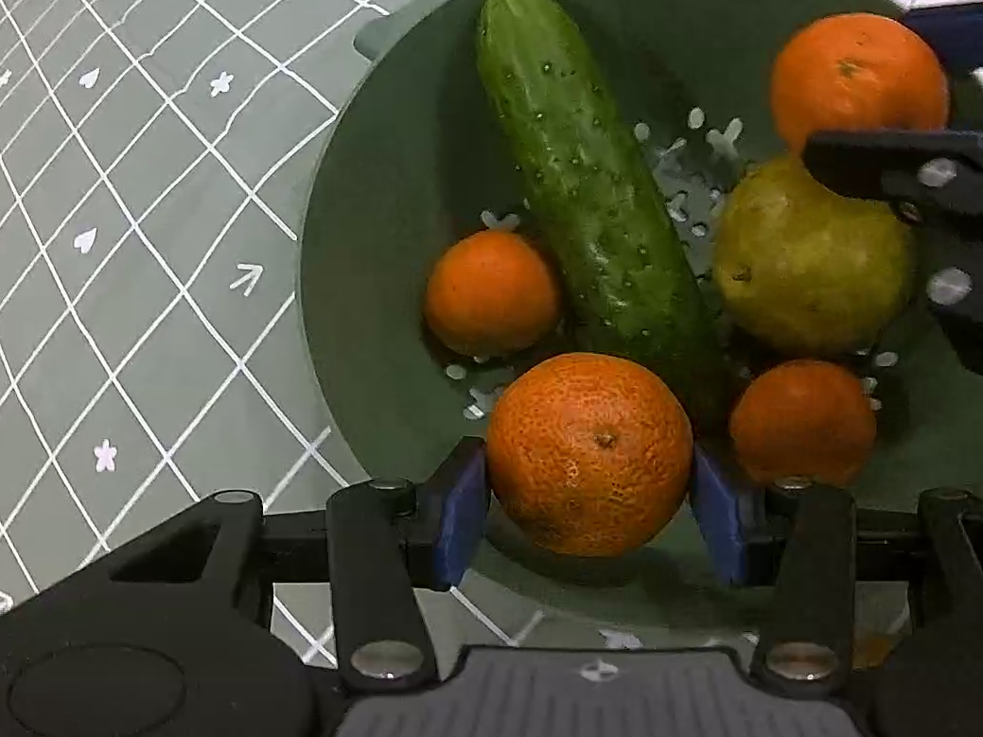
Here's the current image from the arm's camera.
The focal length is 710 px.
Depth to the cucumber, please. Report lengths in cm. Round it. Say it as you would aloud.
nineteen centimetres

Let's figure out how wide the large orange is. Report lengths in cm. Round it. Say it as you would aloud.
four centimetres

what's the real distance the yellow-green pear at (811, 260) to the large orange at (590, 455)
Report lengths in cm. Round it. Say it as you would aloud.
nine centimetres

How far is the green bowl at (367, 184) to the cucumber at (593, 184), in cm? Round it. Say it as you would aloud.
six centimetres

